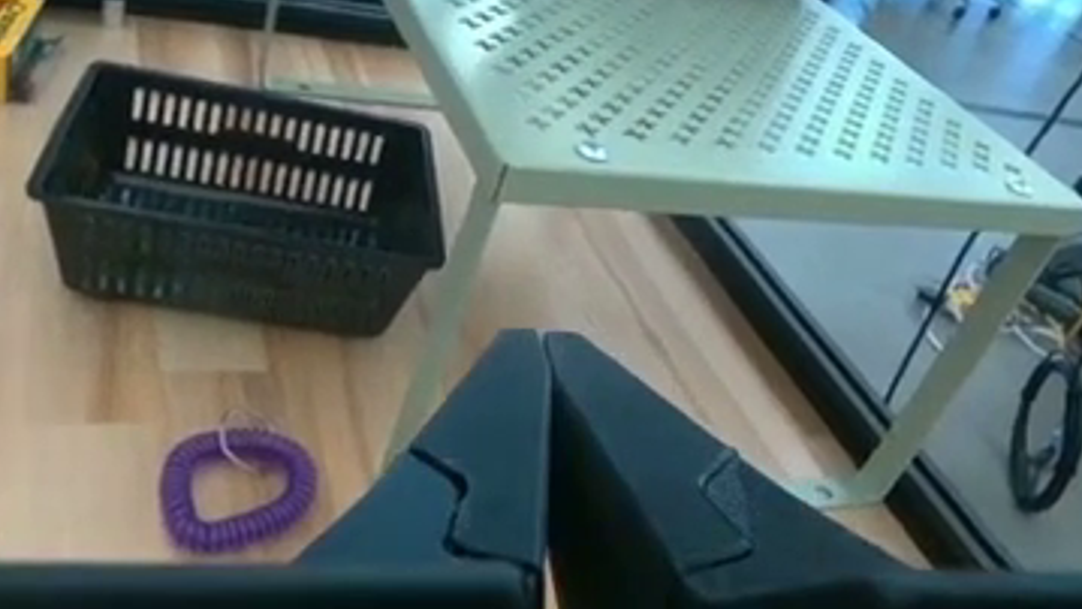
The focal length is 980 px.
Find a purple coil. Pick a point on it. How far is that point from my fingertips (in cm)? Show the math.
Where the fingertips would meet: at (556, 371), depth ~ 10.9 cm
Purple coil: at (212, 538), depth ~ 30.5 cm
Ahead = object depth - fingertip depth = 30.5 - 10.9 = 19.6 cm
Right of the fingertips ~ -8.9 cm
Down from the fingertips ~ 8.6 cm
Total distance = sqrt(ahead**2 + right**2 + down**2) = sqrt(19.6**2 + (-8.9)**2 + 8.6**2) = 23.2 cm
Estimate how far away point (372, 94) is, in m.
0.597
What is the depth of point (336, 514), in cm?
33.3
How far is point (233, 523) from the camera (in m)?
0.312
